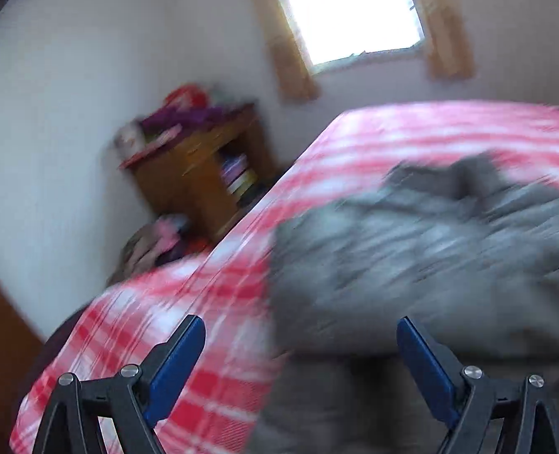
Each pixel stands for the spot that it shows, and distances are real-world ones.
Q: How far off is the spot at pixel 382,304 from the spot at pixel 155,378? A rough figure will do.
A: 18 cm.
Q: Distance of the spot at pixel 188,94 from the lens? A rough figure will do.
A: 184 cm.
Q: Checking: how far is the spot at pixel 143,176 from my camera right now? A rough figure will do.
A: 158 cm.
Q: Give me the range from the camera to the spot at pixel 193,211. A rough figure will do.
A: 159 cm.
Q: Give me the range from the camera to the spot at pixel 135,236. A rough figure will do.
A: 151 cm.
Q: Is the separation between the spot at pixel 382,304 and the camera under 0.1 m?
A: Nope.
